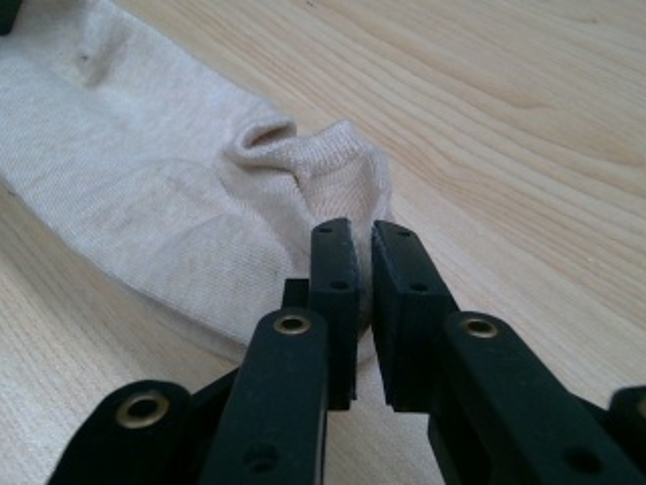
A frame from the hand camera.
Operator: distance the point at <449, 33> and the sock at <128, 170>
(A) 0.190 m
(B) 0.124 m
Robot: A
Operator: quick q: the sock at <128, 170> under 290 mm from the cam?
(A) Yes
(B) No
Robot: A
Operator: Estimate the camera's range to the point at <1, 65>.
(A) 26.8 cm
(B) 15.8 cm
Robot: B
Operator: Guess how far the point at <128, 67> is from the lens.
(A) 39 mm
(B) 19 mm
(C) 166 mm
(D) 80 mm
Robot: C
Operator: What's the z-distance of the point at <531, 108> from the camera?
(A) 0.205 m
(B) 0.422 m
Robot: A
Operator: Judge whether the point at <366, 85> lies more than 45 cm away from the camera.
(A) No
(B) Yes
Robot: A
